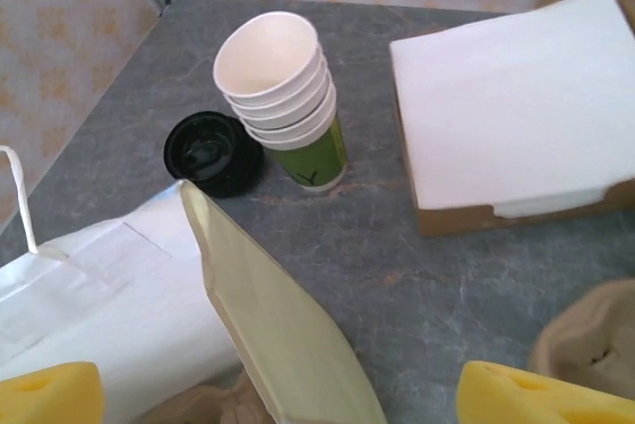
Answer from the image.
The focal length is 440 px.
Which way must the loose black lid move, left or right in the image, to line up with the gripper?
Answer: right
Would going 1000 millimetres forward take the gripper's fingertips beyond the loose black lid? Answer yes or no.
Answer: yes
